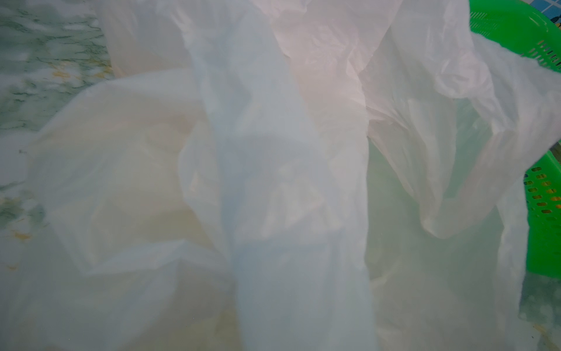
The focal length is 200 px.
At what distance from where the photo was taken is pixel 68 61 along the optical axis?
19.7 centimetres

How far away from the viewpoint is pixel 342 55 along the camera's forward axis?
0.099 m

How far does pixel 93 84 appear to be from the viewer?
19.6 centimetres

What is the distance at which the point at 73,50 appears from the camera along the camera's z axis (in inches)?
7.95

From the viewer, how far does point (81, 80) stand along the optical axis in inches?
7.63

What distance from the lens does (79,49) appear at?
0.204 meters

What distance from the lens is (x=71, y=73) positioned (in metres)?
0.194
